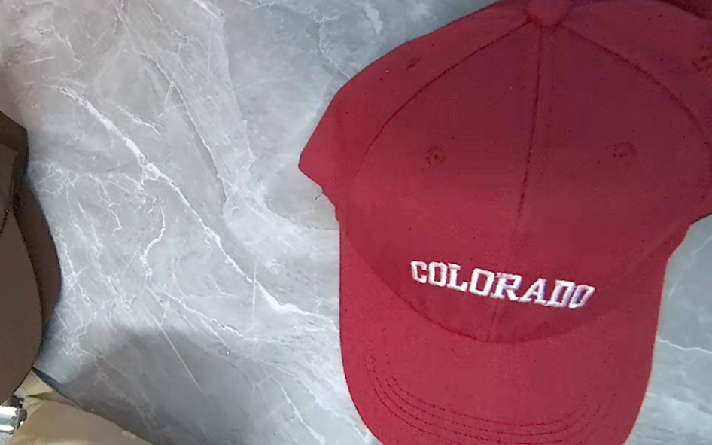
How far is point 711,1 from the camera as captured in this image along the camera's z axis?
30.2cm

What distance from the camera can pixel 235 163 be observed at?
37.2cm

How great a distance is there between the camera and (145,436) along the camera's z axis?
32.9 centimetres

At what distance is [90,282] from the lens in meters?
0.362

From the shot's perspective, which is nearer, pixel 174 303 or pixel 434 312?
pixel 434 312

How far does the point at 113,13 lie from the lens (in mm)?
422

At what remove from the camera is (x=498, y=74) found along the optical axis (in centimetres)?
24.3

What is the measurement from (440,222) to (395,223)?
24 mm

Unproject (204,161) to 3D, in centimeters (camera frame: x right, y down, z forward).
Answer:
(-11.7, -4.4, 37.6)

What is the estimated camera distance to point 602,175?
0.235 m

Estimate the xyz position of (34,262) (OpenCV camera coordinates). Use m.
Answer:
(-0.256, 0.029, 0.356)

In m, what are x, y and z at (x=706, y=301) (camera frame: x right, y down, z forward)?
(0.176, 0.041, 0.320)

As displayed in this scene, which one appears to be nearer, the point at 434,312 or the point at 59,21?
the point at 434,312

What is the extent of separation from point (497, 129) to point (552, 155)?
0.075ft

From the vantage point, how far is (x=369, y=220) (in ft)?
0.909

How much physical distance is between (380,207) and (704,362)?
186 millimetres

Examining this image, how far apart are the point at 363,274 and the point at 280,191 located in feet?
0.289

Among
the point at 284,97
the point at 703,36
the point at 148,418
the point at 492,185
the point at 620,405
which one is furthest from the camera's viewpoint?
the point at 284,97

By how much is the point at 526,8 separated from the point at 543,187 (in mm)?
75

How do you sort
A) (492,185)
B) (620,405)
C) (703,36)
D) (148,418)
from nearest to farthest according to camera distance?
(492,185) → (703,36) → (620,405) → (148,418)

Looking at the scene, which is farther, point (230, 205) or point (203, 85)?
point (203, 85)

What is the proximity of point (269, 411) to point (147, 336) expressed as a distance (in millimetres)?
106

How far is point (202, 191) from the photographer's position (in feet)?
1.213
